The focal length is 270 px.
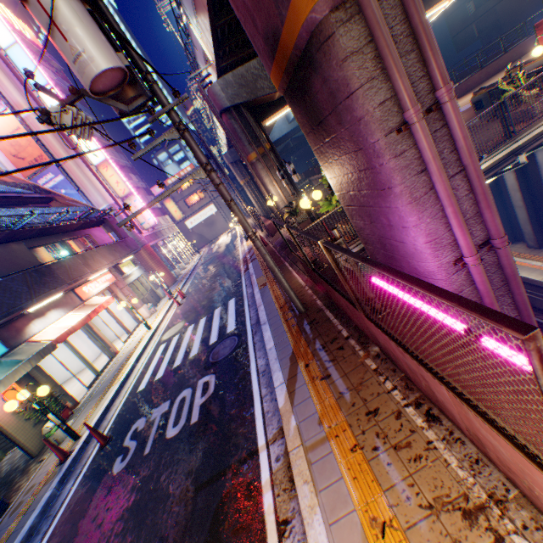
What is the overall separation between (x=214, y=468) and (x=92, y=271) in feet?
44.3

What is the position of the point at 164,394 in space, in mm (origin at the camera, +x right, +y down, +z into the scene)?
(-3169, 3645, 8016)

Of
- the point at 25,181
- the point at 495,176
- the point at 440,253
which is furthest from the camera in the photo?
the point at 25,181

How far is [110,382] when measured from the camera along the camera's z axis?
37.0 ft

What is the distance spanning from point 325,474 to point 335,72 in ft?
18.2

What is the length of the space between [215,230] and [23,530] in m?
46.9

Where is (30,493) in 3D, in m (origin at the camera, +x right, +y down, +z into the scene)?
(-6.30, 5.79, 7.09)

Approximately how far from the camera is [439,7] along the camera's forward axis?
58.7 feet

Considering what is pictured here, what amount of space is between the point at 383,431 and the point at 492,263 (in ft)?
12.6

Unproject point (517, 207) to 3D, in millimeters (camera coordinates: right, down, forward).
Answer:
(11142, -2896, 12273)

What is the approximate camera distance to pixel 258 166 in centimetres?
1728

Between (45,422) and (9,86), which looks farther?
(9,86)

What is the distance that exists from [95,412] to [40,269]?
6.43 m

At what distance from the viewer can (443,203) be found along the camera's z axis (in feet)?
14.1

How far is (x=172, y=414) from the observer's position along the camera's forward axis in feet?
22.4

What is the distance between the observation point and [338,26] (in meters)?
3.79

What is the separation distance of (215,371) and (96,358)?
14028mm

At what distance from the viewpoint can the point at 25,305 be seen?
385 inches

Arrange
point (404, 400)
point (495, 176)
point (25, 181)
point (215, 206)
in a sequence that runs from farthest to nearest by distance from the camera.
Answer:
point (215, 206) → point (25, 181) → point (495, 176) → point (404, 400)

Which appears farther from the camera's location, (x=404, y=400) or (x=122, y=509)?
(x=122, y=509)

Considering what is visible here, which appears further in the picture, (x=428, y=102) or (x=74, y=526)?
(x=74, y=526)

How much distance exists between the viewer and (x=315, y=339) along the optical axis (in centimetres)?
572

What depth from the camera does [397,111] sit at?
4.16 m
